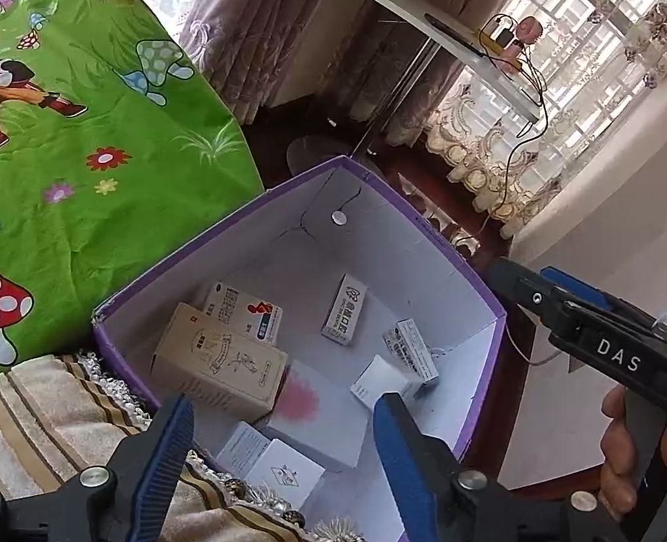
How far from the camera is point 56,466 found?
108 millimetres

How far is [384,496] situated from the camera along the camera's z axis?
0.300 metres

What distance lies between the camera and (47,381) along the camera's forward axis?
0.151m

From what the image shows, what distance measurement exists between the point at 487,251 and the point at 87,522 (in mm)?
1789

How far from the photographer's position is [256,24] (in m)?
0.887

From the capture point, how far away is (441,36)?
743mm

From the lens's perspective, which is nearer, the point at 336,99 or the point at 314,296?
the point at 314,296

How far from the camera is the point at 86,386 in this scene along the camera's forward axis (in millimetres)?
164

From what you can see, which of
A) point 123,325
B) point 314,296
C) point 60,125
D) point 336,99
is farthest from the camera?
point 336,99

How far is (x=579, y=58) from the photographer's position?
3.854 feet

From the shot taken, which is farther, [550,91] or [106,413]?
[550,91]

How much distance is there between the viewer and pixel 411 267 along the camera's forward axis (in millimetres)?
438

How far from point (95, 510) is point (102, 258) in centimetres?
20.6

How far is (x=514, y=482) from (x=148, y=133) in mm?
1109

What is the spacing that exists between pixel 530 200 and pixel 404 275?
1.374 meters

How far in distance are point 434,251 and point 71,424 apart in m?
0.366

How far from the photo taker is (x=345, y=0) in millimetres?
1175

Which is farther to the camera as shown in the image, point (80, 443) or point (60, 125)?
point (60, 125)

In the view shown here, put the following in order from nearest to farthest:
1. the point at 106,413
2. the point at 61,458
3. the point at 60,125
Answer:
the point at 61,458 < the point at 106,413 < the point at 60,125

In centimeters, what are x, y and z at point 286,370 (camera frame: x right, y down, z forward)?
(-3.8, 8.3, 32.7)

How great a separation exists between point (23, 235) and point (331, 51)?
1509 mm

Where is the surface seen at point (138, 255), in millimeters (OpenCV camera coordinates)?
(-127, -11, 242)

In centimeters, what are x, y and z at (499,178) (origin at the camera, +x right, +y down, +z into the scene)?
(70.0, -38.5, 154.8)
